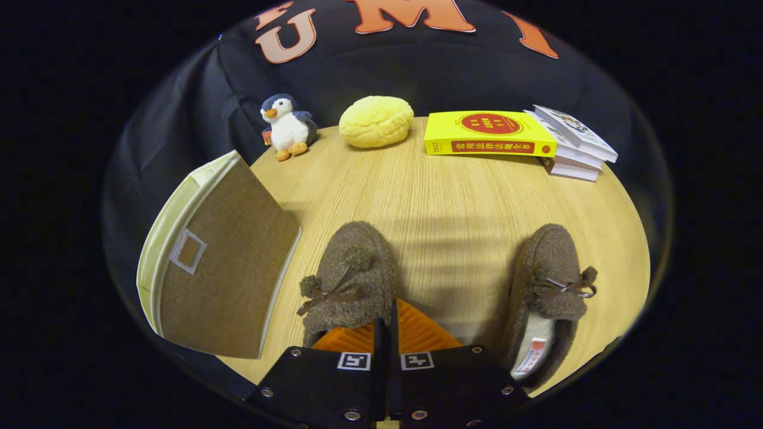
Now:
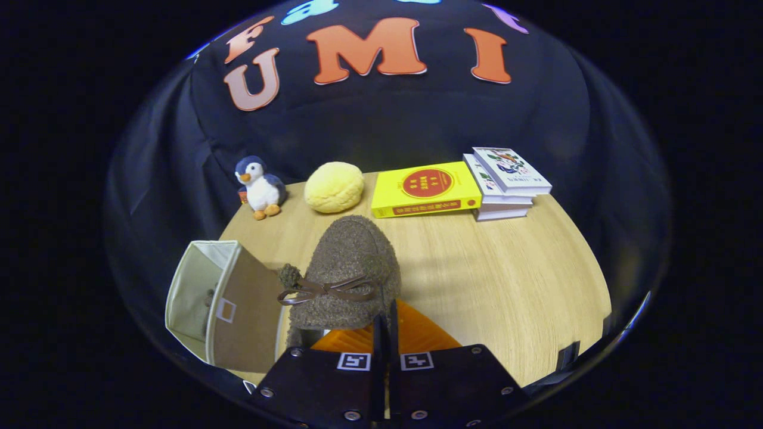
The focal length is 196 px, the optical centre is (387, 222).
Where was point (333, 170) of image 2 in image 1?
[377, 101]
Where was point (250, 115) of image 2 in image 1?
[282, 66]
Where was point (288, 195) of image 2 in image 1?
[319, 136]
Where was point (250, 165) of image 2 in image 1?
[278, 101]
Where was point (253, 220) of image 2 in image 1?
[275, 161]
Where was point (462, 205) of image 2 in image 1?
[536, 150]
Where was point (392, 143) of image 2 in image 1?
[445, 88]
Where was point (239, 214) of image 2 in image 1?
[260, 160]
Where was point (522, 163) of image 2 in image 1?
[586, 128]
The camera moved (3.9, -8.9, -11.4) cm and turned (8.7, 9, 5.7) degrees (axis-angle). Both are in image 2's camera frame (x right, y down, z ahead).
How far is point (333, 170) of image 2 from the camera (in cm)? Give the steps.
Match in image 1: (377, 101)
Lens distortion: too large to triangulate
Depth by eye ~ 50.6 cm
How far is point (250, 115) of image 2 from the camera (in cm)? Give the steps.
Match in image 1: (282, 66)
Lens distortion: too large to triangulate
Depth by eye ~ 57.6 cm
